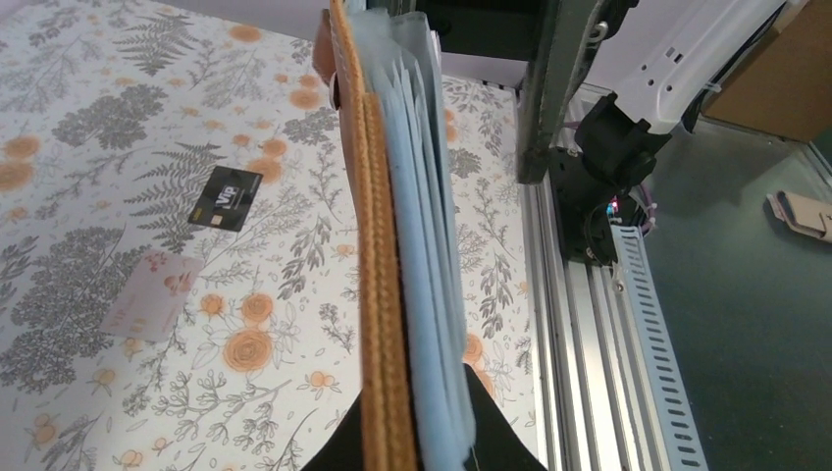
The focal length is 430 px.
The camera is separated from the black card located at (227, 198) by 0.455 metres.
To grasp the black card located at (227, 198), the gripper must open about 0.054 metres.
From the image, the width of the pale pink card located at (142, 314) is estimated at 0.057 metres.
The longest measurement of the pale pink card located at (142, 314) is around 0.083 metres.
The pale pink card located at (142, 314) appears at a camera distance of 0.364 metres.
